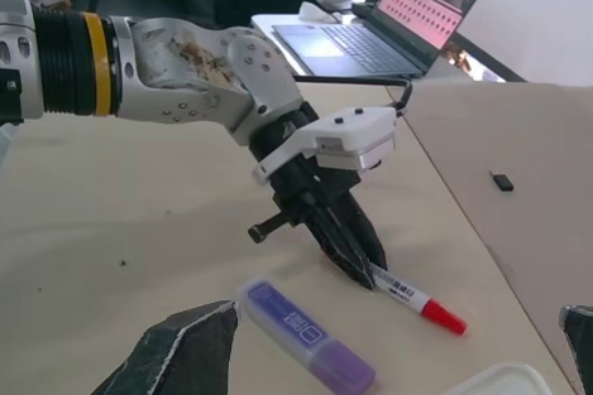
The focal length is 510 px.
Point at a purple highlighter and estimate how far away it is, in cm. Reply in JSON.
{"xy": [328, 359], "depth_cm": 30.8}
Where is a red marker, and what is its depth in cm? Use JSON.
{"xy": [424, 304], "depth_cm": 35.9}
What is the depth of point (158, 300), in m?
0.334
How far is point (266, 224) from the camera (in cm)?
35.1
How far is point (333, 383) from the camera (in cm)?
30.3
